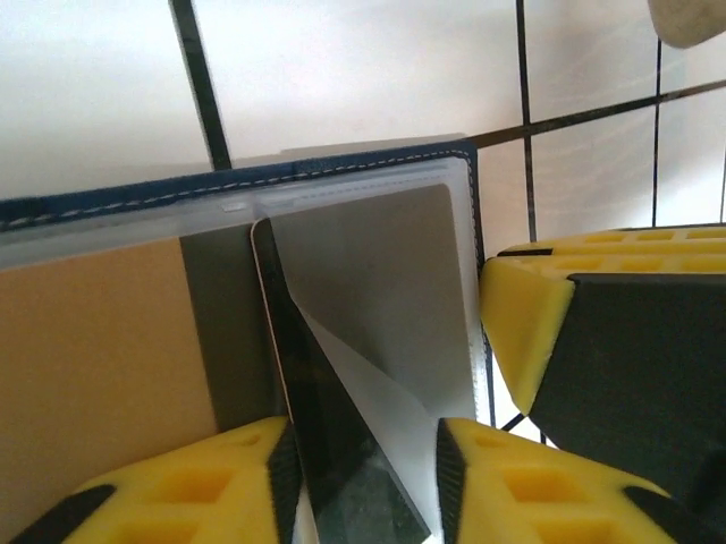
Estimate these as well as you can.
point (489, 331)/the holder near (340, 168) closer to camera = The holder near (340, 168)
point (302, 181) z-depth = 9.5cm
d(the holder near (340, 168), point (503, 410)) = 10.6cm
